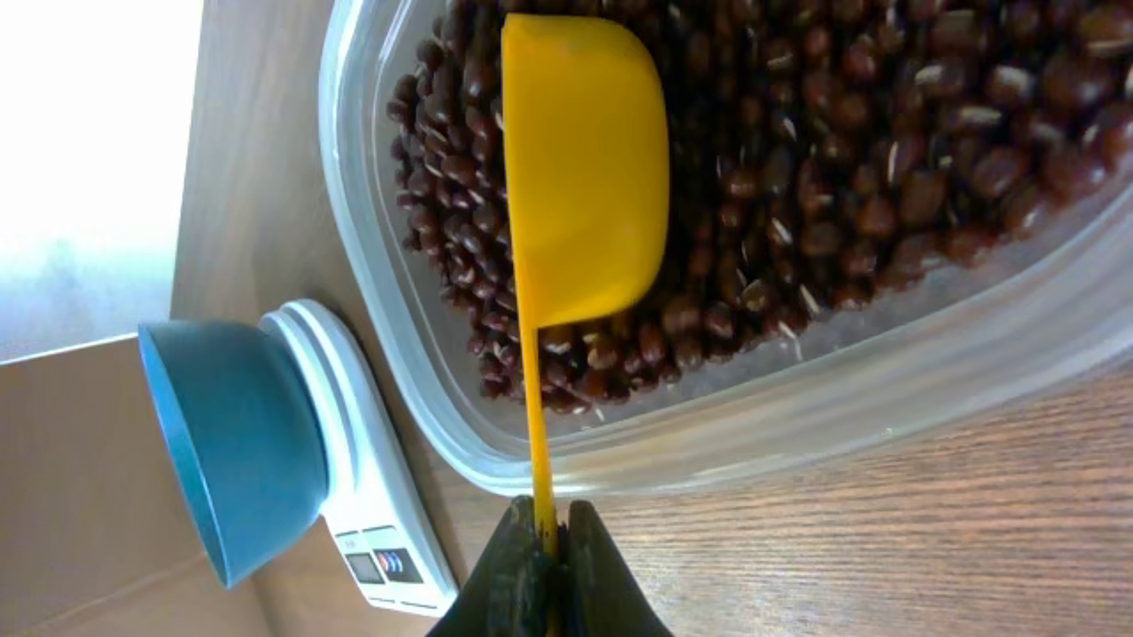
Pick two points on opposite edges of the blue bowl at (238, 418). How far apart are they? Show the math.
Actual size ~ 14.0 cm
Edge pixels: (205, 323), (281, 551)
Size in the image = sqrt((281 - 205)**2 + (551 - 323)**2) = 240 px
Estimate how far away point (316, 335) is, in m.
0.349
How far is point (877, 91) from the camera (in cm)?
9.1
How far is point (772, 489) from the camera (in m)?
0.161
